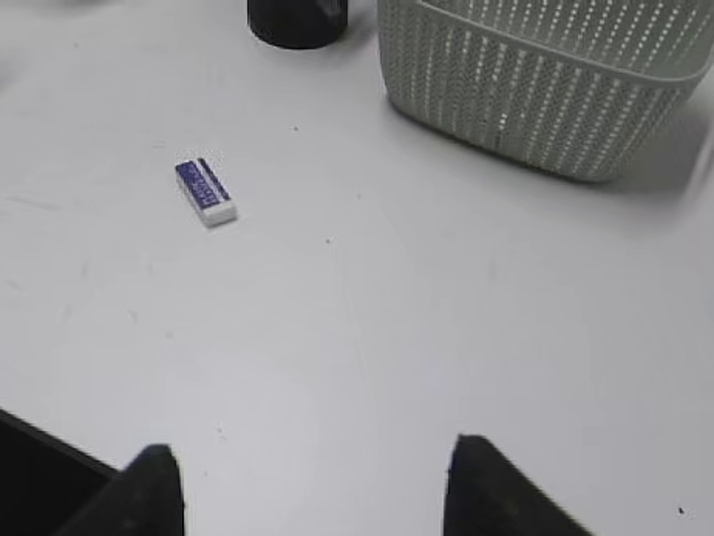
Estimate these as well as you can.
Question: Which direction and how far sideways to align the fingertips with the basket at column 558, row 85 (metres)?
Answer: right 0.145 m

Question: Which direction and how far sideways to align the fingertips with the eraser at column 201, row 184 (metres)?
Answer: left 0.064 m

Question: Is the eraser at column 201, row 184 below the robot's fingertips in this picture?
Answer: no

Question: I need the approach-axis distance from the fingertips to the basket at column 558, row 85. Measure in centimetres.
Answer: around 35.6 cm

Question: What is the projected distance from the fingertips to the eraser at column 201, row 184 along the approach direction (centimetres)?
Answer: around 36.2 cm

